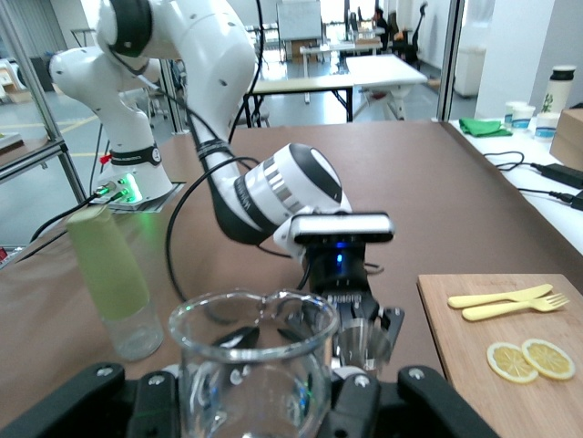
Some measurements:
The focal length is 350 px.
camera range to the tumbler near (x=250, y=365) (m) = 0.113
